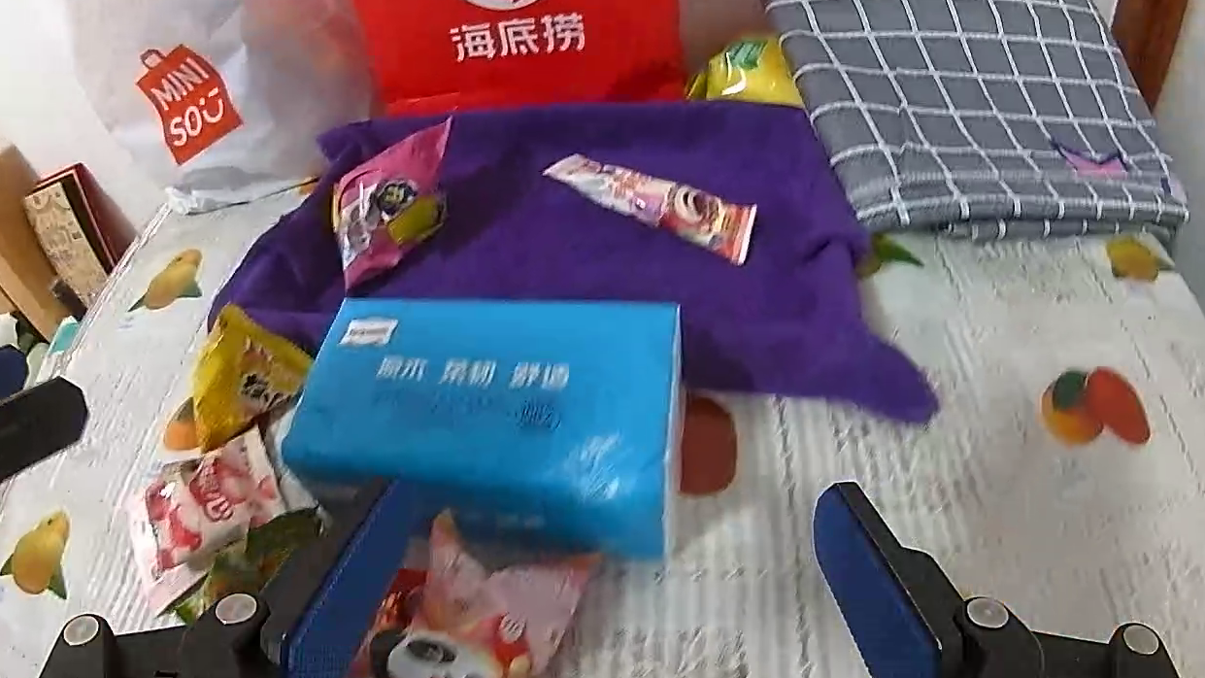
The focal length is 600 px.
Is the blue box at column 532, row 414's width bigger than 18cm?
No
Compare the depth of the blue box at column 532, row 414 and the grey checked cloth at column 964, row 107; which is closer to the camera?
The blue box
need distance the grey checked cloth at column 964, row 107 to the blue box at column 532, row 414
37.4cm
